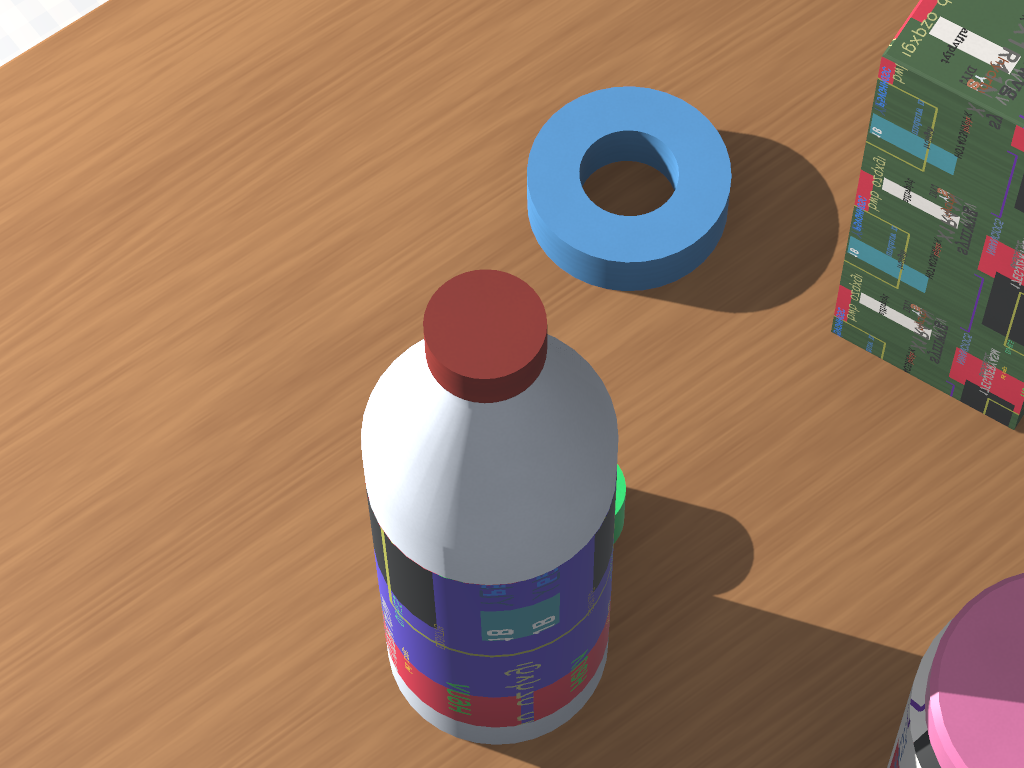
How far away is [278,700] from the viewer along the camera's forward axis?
0.887m

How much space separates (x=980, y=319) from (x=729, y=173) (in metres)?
0.107

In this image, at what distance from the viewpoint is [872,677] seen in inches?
34.97

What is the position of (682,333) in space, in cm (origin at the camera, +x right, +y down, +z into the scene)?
(5.4, -1.6, 94.2)

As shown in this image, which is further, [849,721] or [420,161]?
[420,161]

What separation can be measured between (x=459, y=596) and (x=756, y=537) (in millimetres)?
157

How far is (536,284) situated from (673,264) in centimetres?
4.5

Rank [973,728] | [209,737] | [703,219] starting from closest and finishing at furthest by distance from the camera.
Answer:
1. [973,728]
2. [209,737]
3. [703,219]

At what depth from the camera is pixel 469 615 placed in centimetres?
79.1

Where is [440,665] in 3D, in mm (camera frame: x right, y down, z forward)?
(-20, 79, 832)

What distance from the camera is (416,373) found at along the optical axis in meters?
0.742

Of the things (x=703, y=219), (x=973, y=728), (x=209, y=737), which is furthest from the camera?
(x=703, y=219)

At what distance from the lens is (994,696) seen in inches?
29.85

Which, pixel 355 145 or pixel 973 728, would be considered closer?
pixel 973 728

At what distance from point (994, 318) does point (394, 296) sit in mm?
195

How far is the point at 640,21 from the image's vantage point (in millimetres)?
995

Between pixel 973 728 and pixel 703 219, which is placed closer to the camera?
pixel 973 728

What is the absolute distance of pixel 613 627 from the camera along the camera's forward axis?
89.6cm

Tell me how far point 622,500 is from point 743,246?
110 mm

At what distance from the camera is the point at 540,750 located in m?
0.879

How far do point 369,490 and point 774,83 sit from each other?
0.278m

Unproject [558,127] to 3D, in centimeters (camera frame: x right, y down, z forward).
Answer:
(1.5, -8.3, 95.4)

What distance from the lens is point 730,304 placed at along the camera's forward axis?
94.6 cm
